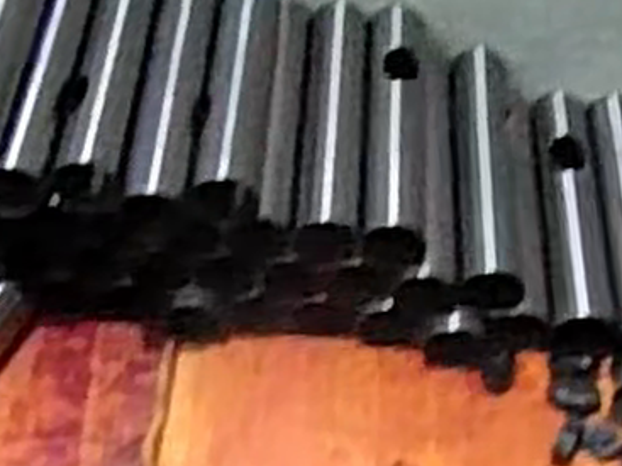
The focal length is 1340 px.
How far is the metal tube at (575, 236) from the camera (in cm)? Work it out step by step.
Edge pixels: (564, 93), (587, 349)
Physical size ≈ 11.5 cm
Apparent size = √((587 - 564)² + (349 - 93)²) = 257 px
Depth = focal length · physical size / apparent size = 1340 · 11.5 / 257 = 60.0 cm
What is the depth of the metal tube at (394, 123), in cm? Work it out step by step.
Edge pixels: (396, 7), (393, 265)
Physical size ≈ 11.1 cm
Apparent size = √((396 - 393)² + (265 - 7)²) = 258 px
Depth = focal length · physical size / apparent size = 1340 · 11.1 / 258 = 57.7 cm
